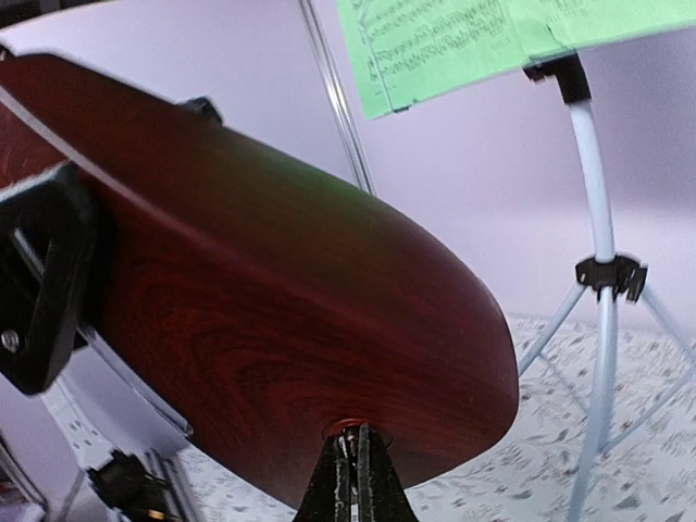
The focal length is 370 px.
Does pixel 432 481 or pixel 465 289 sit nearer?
pixel 465 289

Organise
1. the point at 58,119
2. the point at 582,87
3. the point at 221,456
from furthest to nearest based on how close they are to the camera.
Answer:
the point at 582,87
the point at 221,456
the point at 58,119

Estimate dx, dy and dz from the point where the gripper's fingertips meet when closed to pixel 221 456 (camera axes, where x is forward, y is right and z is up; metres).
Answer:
(0.020, -0.047, -0.018)

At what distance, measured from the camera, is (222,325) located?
0.081 m

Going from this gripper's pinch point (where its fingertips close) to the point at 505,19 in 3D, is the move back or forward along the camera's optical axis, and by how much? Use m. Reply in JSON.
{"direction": "forward", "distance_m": 0.122}

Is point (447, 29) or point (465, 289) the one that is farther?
point (447, 29)

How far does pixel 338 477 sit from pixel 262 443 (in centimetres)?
4.3

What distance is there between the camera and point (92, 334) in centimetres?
9.2

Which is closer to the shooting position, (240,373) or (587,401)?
(240,373)

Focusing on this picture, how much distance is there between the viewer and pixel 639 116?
1.362 ft

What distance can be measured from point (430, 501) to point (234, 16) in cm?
100.5

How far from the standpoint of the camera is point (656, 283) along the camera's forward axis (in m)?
0.480

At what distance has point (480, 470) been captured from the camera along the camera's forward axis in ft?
1.344

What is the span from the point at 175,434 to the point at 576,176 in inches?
36.88

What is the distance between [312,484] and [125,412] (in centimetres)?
76.4

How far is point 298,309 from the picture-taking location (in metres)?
0.077

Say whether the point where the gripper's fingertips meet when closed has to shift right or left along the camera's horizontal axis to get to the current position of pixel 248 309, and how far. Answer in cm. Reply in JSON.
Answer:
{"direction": "left", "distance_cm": 2.3}

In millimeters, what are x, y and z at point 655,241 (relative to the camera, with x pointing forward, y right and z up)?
(464, 500, 27)

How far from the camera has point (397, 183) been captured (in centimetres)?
88.1

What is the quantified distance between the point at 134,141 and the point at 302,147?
80.8 centimetres

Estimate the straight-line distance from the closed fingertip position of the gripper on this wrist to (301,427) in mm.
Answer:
16

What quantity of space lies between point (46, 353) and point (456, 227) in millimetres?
792

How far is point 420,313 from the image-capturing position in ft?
0.284

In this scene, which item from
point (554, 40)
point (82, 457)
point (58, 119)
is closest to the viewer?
point (58, 119)

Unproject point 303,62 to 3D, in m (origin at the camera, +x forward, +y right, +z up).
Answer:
(0.842, -0.115, 0.493)

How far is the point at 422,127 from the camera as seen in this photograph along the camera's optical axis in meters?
0.757

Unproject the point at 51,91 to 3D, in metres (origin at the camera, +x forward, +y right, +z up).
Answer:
(0.075, -0.085, 0.048)
